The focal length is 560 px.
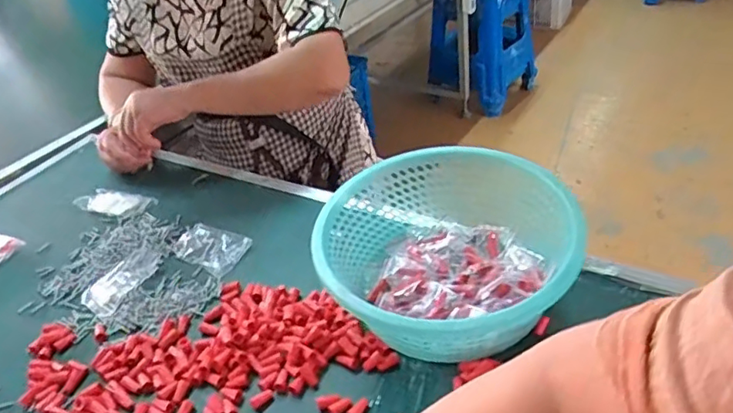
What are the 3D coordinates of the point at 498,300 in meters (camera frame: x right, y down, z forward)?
(0.139, 0.099, 0.582)

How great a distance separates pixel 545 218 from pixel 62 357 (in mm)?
569

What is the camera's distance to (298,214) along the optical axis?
0.830 metres

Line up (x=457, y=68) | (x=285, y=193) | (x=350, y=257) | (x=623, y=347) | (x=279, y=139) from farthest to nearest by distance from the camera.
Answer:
(x=457, y=68) > (x=279, y=139) > (x=285, y=193) > (x=350, y=257) > (x=623, y=347)

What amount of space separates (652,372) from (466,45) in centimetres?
222.3

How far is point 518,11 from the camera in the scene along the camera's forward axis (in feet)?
8.080

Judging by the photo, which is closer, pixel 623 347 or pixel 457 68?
pixel 623 347

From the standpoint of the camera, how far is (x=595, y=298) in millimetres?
598

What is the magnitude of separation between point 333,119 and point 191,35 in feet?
0.931

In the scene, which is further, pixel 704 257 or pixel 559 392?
pixel 704 257

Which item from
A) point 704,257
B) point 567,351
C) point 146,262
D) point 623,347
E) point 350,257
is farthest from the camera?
point 704,257

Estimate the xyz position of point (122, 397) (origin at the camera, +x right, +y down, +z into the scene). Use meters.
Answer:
(-0.247, 0.194, 0.590)

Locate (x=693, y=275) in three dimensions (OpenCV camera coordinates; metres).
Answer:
(1.074, 0.226, 1.779)

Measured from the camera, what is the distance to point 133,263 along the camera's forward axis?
73.6 cm

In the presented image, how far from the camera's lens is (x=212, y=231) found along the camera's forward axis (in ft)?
2.512

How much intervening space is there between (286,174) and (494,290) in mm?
558

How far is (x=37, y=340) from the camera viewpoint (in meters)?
0.662

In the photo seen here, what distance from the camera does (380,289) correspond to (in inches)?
24.54

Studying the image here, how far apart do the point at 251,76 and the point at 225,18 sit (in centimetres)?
15.2

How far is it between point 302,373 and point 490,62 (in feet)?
6.692

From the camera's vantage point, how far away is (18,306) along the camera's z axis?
0.731 metres

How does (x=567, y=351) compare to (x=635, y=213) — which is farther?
(x=635, y=213)

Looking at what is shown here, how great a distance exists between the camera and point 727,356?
0.233 meters
